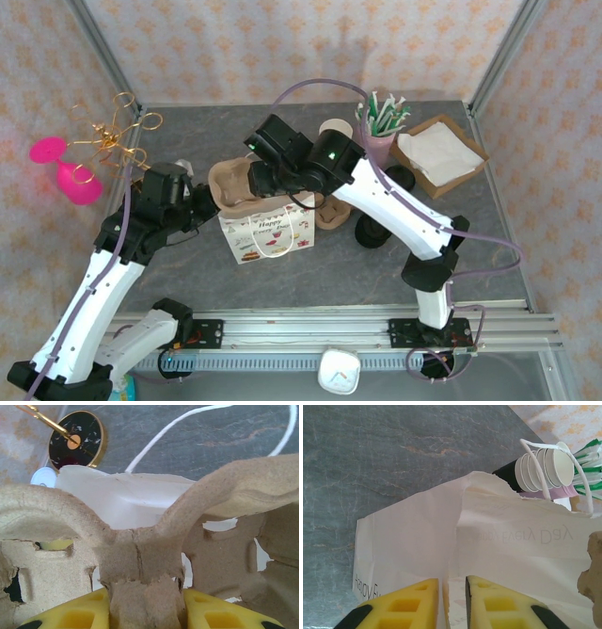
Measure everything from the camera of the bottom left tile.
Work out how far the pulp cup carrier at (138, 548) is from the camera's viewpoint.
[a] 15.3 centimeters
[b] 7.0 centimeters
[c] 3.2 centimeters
[b] 7.0 centimeters
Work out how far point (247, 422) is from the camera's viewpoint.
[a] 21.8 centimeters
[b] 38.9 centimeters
[b] 38.9 centimeters
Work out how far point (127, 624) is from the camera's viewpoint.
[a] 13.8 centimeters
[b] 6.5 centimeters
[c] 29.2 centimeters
[b] 6.5 centimeters
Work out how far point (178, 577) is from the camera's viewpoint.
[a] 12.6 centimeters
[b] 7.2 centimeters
[b] 7.2 centimeters
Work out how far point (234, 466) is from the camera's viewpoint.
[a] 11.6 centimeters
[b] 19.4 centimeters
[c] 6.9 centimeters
[c] 6.9 centimeters
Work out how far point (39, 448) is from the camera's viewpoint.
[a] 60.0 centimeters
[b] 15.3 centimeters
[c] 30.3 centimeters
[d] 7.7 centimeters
[a] 60.0 centimeters
